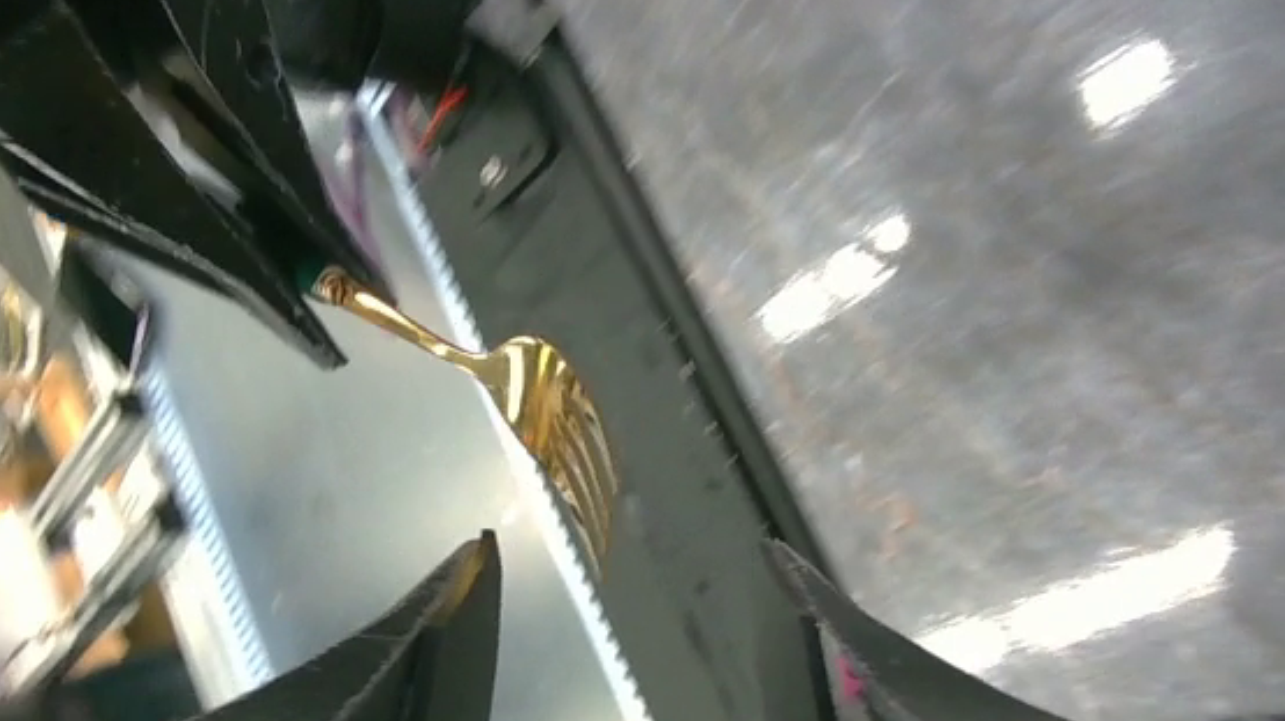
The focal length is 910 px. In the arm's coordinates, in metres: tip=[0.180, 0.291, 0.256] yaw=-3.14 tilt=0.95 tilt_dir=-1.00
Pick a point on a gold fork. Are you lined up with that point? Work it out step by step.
Gold fork: at (530, 379)
Going straight down, the gripper lands at: (1020, 434)
Gap right in the image: about -0.032 m
Gap up in the image: about 0.029 m
Image right, in the arm's axes = (cos(yaw), sin(yaw)) = (cos(-3.14), sin(-3.14)) = (-1.000, -0.002)
Image up, in the arm's axes = (-sin(yaw), cos(yaw)) = (0.002, -1.000)
Move = gap right * image right + gap up * image up = -0.032 * (-1.000, -0.002) + 0.029 * (0.002, -1.000) = (0.032, -0.029) m
Target = tip + move = (0.180, 0.291) + (0.032, -0.029) = (0.212, 0.262) m
Distance to move = sqrt(0.032^2 + (-0.029)^2) = 0.043 m
Lined up (within 0.02 m)? 0.043 >= 0.02, so no
